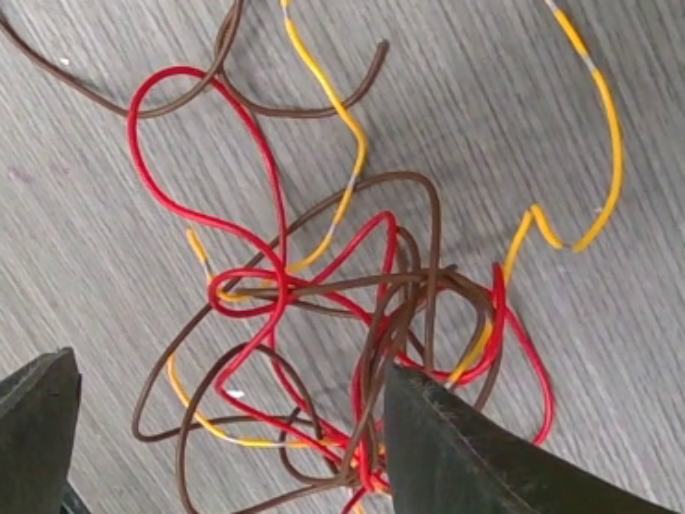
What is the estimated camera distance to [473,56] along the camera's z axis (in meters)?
0.181

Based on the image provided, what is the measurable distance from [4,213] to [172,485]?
0.113 meters

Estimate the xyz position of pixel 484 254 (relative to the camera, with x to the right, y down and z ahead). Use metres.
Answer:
(0.034, -0.001, 0.202)

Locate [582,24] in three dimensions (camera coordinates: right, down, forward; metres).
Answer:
(0.048, -0.047, 0.172)

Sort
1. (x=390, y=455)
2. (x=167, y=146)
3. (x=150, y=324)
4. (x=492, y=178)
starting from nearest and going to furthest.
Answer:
(x=390, y=455) → (x=492, y=178) → (x=167, y=146) → (x=150, y=324)

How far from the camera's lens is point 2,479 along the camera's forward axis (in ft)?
0.324

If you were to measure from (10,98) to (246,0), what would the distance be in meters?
0.082

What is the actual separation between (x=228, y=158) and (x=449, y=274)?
6.6cm

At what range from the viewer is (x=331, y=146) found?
7.91 inches

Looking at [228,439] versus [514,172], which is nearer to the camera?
[514,172]

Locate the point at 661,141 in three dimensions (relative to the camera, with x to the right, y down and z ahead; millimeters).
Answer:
(66, -24, 178)

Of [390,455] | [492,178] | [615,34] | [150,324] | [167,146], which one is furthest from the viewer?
[150,324]

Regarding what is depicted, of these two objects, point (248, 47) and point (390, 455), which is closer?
point (390, 455)

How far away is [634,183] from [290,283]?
0.273 ft

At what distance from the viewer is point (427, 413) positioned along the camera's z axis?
11.5cm

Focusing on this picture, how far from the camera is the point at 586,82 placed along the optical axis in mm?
177

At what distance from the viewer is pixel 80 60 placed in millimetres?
211

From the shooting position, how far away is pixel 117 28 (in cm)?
20.3

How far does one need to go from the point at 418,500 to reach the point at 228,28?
122 mm

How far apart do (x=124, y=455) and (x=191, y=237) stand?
103 mm

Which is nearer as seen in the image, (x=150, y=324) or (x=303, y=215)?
(x=303, y=215)

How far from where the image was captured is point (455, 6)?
177 millimetres

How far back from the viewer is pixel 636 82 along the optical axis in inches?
6.86
